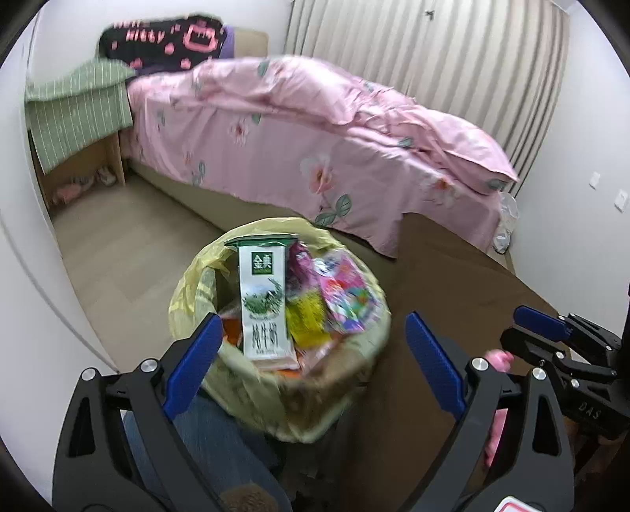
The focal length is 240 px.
Distance from camera to pixel column 271, row 239: does it exceed 20 inches?
[A] Yes
[B] No

B

Work out how far pixel column 454, row 390 is from the camera's viewpoint.
[A] 2.4 inches
[B] 0.7 inches
[C] 1.3 inches

A

Please give distance of pixel column 450, row 262 from pixel column 336, row 179.
[A] 30.8 inches
[B] 14.3 inches

B

i need the depth for pixel column 262, row 334
[A] 10.3 inches
[B] 7.3 inches
[C] 14.4 inches
[D] 5.2 inches

A

